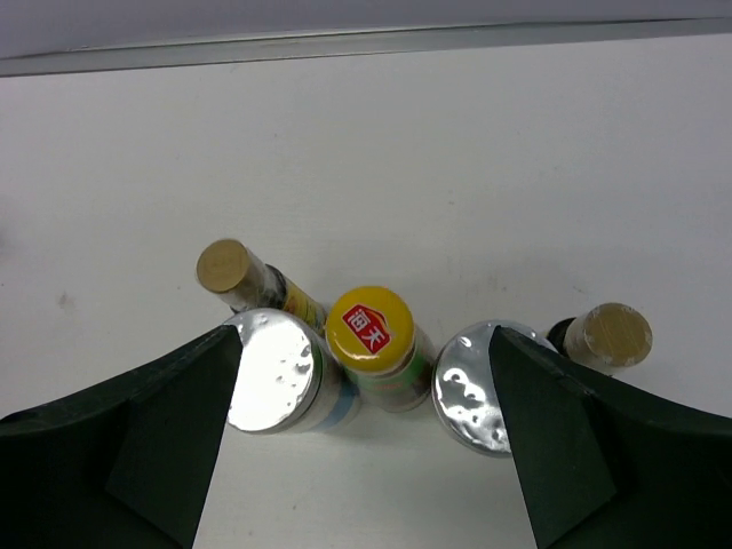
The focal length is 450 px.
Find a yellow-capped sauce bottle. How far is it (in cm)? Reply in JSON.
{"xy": [384, 353], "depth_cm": 16.2}
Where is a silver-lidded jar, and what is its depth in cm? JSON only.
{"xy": [293, 389], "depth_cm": 20.2}
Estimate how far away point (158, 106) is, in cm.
45.8
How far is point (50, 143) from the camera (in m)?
0.46
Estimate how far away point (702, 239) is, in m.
0.34
